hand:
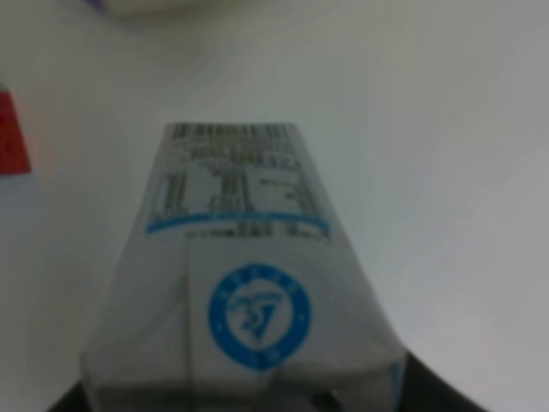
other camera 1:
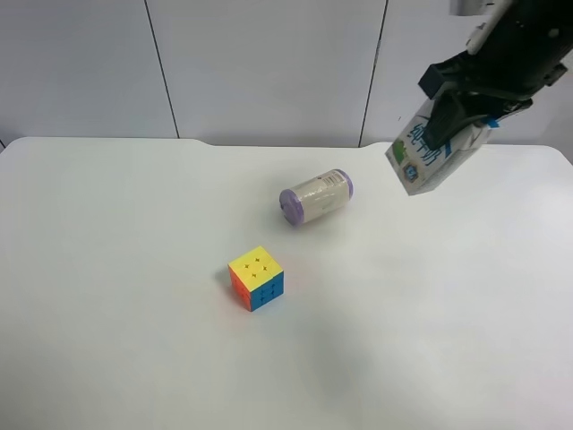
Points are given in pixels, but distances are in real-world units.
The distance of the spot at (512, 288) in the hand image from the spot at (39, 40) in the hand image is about 0.354m.
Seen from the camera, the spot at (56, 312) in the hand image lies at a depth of 0.379m.
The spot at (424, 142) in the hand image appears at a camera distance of 0.343m.
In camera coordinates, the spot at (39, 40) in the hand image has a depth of 0.352m.
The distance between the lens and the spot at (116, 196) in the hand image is 0.364m.
